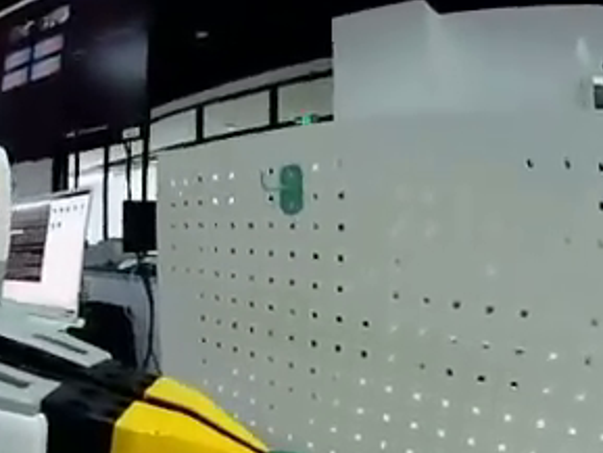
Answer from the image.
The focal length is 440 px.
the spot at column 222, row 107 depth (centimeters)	459
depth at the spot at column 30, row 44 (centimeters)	67
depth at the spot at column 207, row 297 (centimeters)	47
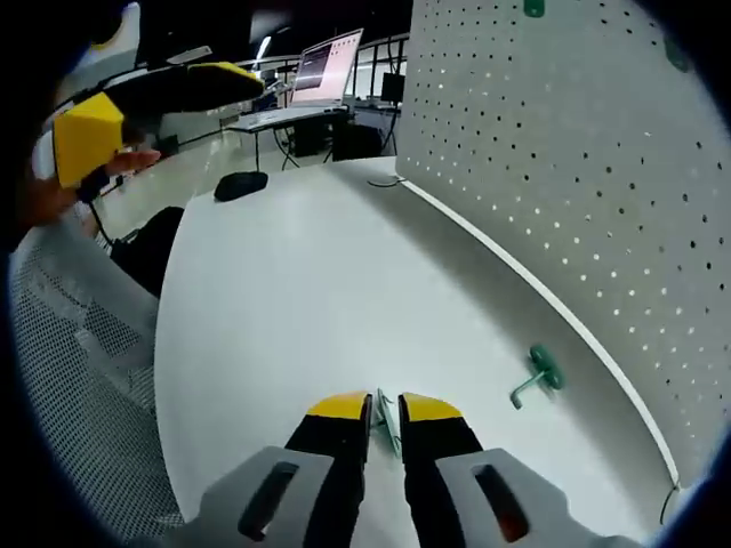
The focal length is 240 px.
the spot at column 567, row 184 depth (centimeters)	16
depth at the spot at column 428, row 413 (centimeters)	8
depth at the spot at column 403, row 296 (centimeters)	21
